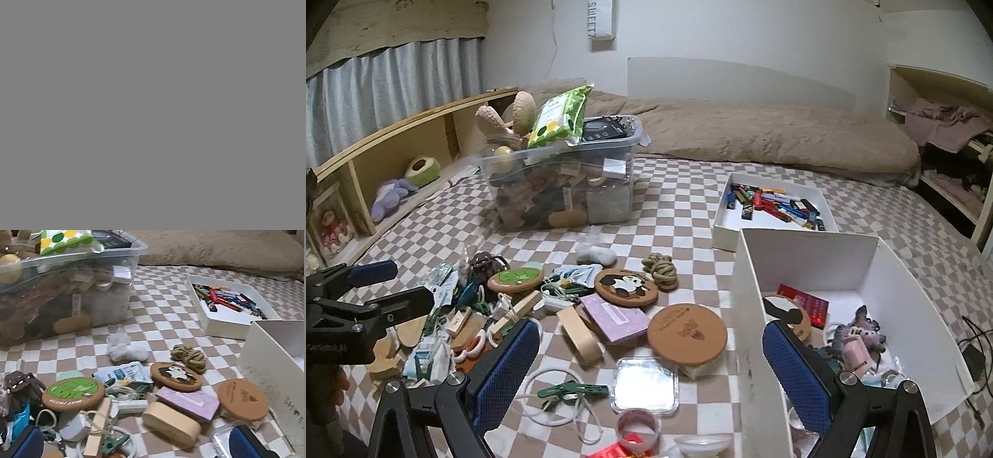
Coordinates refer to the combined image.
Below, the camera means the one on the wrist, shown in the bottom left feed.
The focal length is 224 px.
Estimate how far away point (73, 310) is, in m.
0.478
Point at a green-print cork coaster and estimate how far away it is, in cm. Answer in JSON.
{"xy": [73, 391], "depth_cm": 32.5}
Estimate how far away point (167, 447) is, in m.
0.303
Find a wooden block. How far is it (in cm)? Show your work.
Position in the image: (172, 419)
Edge pixels: (144, 411), (197, 439)
Size in the image = sqrt((197 - 144)^2 + (439 - 411)^2) = 60 px
Real size ≈ 8.4 cm
Distance from the camera = focal length * real size / size in the image = 224 * 8.4 / 60 = 31.4 cm
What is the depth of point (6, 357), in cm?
42.3
